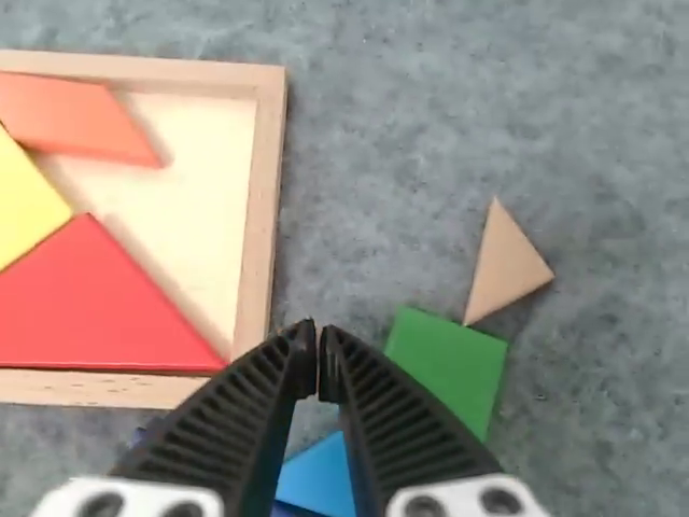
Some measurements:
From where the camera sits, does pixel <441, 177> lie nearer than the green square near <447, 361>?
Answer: nope
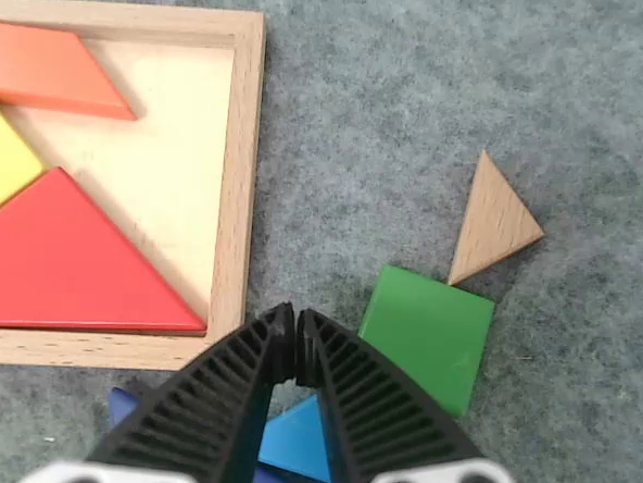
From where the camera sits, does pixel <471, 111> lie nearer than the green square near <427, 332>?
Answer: nope
